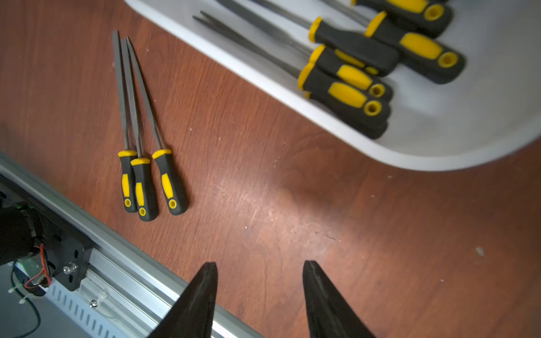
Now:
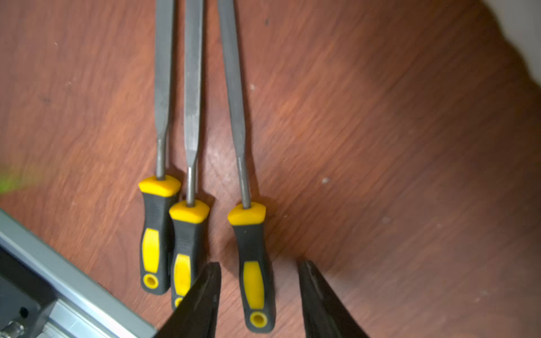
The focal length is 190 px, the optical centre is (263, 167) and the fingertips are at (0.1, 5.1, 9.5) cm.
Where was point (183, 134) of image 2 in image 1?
[132, 127]
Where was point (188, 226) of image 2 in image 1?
[139, 165]
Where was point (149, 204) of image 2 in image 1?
[122, 162]
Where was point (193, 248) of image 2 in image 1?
[143, 177]
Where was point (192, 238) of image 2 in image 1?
[142, 172]
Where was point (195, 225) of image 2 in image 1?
[141, 164]
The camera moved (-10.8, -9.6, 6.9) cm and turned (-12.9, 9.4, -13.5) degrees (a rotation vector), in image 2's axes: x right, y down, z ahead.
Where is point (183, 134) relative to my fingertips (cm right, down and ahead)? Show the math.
Match in image 1: (132, 127)
Lens distortion: small
Corrected for the turn = (132, 127) rotated by (12.9, -9.4, 13.5) degrees = (84, 26)
Shift in y = 26 - 134 = -108 px
Pixels from centre = 26 - 167 = -141 px
Depth = (focal length * move down - pixels from centre * move ahead) / shift = (190 * (-9.6) - (-141) * 6.9) / (-108) = (-1824 - (-972.9)) / (-108) = -851.1 / (-108) = 7.9 cm
Right of the camera = (x - centre x) * depth / focal length = (183 - 263) * 7.9 / 190 = -3.3 cm
Down from the camera = (y - centre y) * depth / focal length = (134 - 167) * 7.9 / 190 = -1.4 cm
Offset = (right, down, depth) - fingertips = (-3.3, -1.4, 7.9) - (0.1, 5.1, 9.5) = (-3.4, -6.5, -1.6) cm
Between the fingers? no
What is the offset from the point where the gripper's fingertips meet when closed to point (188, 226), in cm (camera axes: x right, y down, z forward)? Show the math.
Match in image 1: (139, 165)
Lens distortion: small
Corrected for the turn = (139, 165) rotated by (12.9, -9.4, 13.5) degrees = (91, 79)
Shift in y = 79 - 226 = -147 px
Pixels from centre = 79 - 167 = -88 px
Depth = (focal length * move down - pixels from centre * move ahead) / shift = (190 * (-9.6) - (-88) * 6.9) / (-147) = (-1824 - (-607.2)) / (-147) = -1216.8 / (-147) = 8.3 cm
Right of the camera ≈ -3.2 cm
Down from the camera ≈ 2.4 cm
Offset = (right, down, depth) - fingertips = (-3.2, 2.4, 8.3) - (0.1, 5.1, 9.5) = (-3.3, -2.7, -1.2) cm
Between the fingers? no
